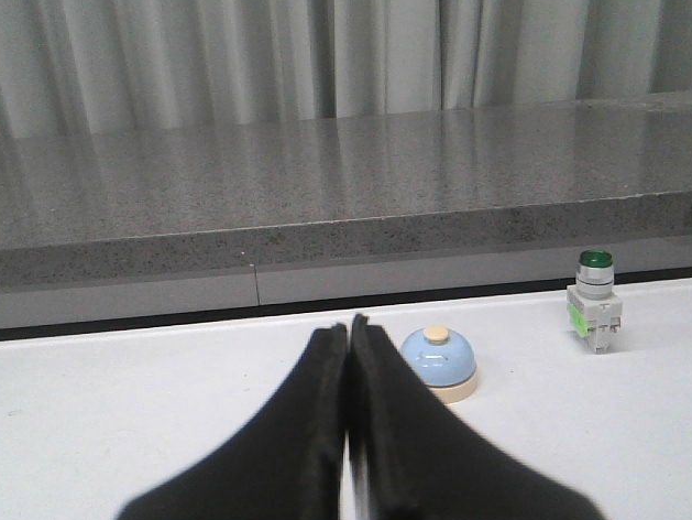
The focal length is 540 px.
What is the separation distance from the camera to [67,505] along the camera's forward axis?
1.133ft

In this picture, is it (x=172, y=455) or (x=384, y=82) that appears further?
(x=384, y=82)

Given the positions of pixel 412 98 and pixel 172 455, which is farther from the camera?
pixel 412 98

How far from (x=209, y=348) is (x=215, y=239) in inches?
3.93

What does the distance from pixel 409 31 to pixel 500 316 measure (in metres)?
0.687

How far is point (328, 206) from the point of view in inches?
21.51

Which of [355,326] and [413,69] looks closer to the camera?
[355,326]

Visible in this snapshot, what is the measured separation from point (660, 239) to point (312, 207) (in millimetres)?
350

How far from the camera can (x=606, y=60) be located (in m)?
1.112

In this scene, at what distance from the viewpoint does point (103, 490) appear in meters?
0.354

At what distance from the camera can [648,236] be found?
53.7cm

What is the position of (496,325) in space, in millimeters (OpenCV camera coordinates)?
(138, 60, 500)

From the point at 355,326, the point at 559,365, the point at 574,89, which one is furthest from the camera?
the point at 574,89

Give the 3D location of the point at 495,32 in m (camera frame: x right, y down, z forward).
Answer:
(0.286, -0.435, 1.021)

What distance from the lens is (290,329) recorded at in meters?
0.517

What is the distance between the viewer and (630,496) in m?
0.319

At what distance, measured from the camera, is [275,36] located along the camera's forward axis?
3.337ft

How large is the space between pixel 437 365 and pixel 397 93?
0.770 metres

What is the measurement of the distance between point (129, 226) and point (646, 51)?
105.1cm

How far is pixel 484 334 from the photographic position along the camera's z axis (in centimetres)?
48.8

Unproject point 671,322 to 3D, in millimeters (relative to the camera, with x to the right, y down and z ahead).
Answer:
(284, 54, 477)

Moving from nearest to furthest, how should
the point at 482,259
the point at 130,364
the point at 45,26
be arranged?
the point at 130,364
the point at 482,259
the point at 45,26

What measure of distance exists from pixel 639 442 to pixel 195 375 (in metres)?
0.334
